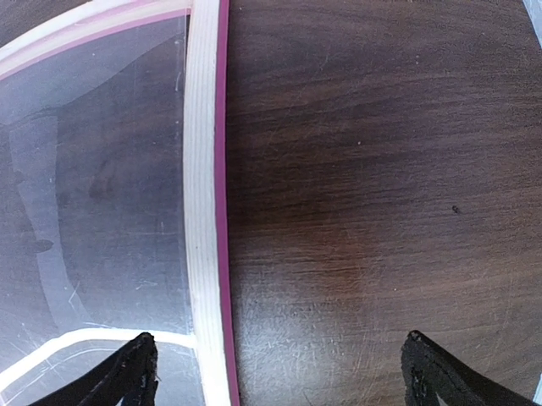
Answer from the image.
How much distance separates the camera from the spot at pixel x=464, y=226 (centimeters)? Around 13.5 cm.
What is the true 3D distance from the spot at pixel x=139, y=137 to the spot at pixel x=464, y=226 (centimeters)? Around 18.9 cm.
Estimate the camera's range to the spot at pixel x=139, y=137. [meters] Around 0.148 m.
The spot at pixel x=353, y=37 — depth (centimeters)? Around 13.6 cm.
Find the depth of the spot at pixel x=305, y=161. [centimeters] Around 14.1 cm.
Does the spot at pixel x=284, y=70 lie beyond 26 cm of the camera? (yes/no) No.
